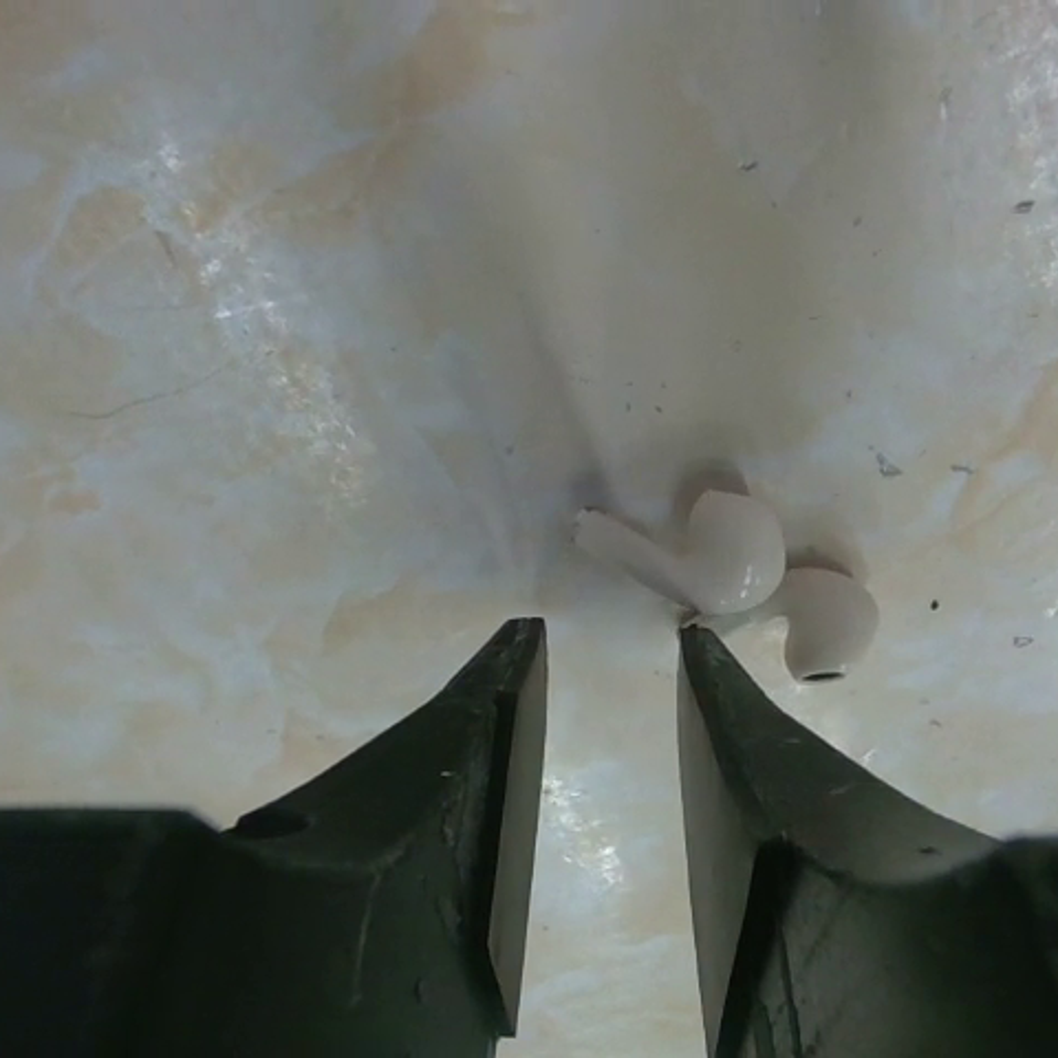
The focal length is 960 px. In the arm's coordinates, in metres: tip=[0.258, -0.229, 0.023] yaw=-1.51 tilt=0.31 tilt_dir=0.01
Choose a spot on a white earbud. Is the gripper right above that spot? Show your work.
White earbud: pixel (721, 574)
Where the gripper would land: (603, 608)
Gap right in the picture: about 0.018 m
Gap up in the picture: about 0.012 m
Picture right, in the arm's axes = (cos(yaw), sin(yaw)) = (cos(-1.51), sin(-1.51)) = (0.061, -0.998)
Picture up, in the arm's axes = (-sin(yaw), cos(yaw)) = (0.998, 0.061)
Move = gap right * picture right + gap up * picture up = 0.018 * (0.061, -0.998) + 0.012 * (0.998, 0.061) = (0.013, -0.017) m
Target = tip + move = (0.258, -0.229) + (0.013, -0.017) = (0.271, -0.246) m
Distance to move = sqrt(0.013^2 + (-0.017)^2) = 0.021 m
Lined up (within 0.02 m)? 0.021 >= 0.02, so no
